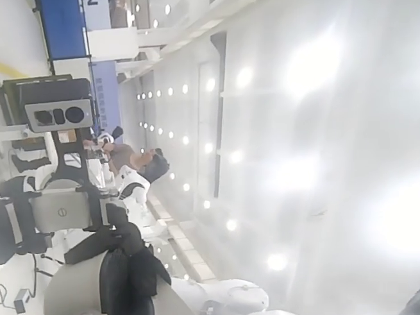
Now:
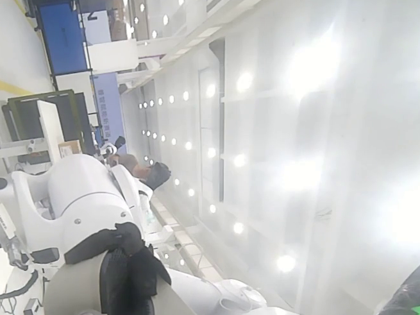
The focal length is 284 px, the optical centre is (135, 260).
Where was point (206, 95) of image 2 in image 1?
[205, 89]
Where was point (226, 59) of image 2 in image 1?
[227, 54]
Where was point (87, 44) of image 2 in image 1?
[87, 29]
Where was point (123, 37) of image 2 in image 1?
[123, 24]
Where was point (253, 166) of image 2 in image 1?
[250, 163]
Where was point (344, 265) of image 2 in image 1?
[335, 266]
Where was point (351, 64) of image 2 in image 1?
[352, 64]
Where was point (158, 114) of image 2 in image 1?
[156, 106]
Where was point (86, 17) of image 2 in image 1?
[86, 0]
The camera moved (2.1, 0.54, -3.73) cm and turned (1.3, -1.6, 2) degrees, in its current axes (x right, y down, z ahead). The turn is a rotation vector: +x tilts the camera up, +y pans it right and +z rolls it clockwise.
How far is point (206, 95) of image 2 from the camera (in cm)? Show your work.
Same point in image 1: (205, 89)
Lens distortion: small
Without the rotation = (205, 89) rotated by (-1.3, 1.6, -2) degrees = (207, 94)
Parallax in x = 207 - 206 = 1 px, too small to triangulate
Depth by eye ≈ 620.9 cm
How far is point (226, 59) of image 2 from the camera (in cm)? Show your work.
Same point in image 1: (227, 54)
Lens distortion: small
Without the rotation = (227, 54) rotated by (-1.3, 1.6, -2) degrees = (227, 59)
Parallax in x = 227 - 226 = 1 px, too small to triangulate
Depth by eye ≈ 556.4 cm
